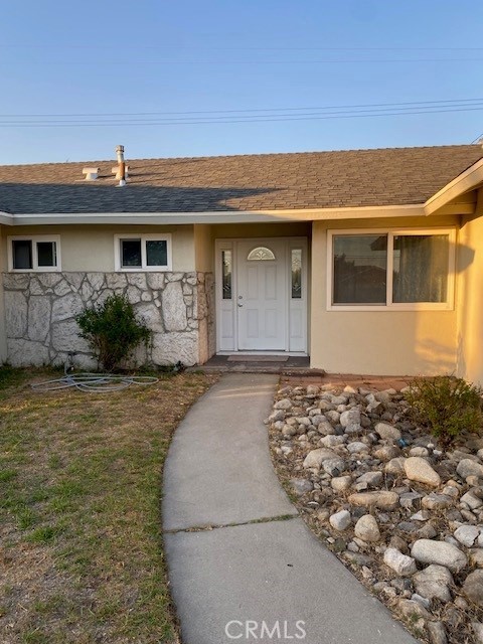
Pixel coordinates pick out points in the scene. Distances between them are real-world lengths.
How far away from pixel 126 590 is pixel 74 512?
3.13 feet

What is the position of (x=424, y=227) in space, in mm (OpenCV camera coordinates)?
(2741, -1412, 7082)

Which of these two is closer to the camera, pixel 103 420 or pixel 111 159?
pixel 103 420

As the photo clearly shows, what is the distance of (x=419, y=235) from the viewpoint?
7145 millimetres

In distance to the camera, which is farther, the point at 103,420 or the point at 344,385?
the point at 344,385

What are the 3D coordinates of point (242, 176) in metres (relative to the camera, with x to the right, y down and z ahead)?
(0.01, -2.78, 9.02)

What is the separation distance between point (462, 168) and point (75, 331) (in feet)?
23.8

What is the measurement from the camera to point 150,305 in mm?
7816

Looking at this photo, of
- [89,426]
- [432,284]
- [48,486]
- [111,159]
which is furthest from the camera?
[111,159]

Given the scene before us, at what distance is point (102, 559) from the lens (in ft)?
8.92

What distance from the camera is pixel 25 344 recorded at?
8125mm

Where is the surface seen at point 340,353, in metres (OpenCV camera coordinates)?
(1.56, 0.50, 7.43)

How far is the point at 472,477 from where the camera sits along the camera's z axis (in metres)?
3.54

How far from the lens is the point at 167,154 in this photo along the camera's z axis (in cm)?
1171

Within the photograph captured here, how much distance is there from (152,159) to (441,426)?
9.36 meters

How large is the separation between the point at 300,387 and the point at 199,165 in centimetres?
599

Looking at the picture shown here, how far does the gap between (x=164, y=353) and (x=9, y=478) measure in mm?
4199

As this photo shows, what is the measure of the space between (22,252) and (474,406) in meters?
7.28

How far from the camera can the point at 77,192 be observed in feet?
28.7

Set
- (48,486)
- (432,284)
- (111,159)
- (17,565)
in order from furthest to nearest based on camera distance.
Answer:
1. (111,159)
2. (432,284)
3. (48,486)
4. (17,565)

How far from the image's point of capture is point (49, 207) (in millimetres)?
7754

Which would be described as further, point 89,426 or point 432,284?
point 432,284

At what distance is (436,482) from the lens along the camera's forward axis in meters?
3.53
